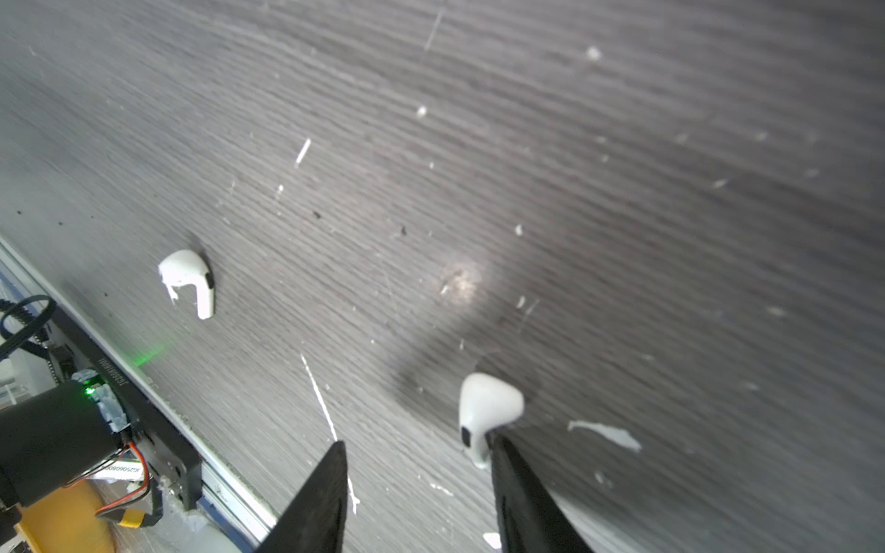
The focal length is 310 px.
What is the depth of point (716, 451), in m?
0.07
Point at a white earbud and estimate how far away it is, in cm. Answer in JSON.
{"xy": [182, 267], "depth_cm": 13.3}
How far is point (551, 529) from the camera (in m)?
0.06
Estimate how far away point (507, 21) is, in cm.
6.2
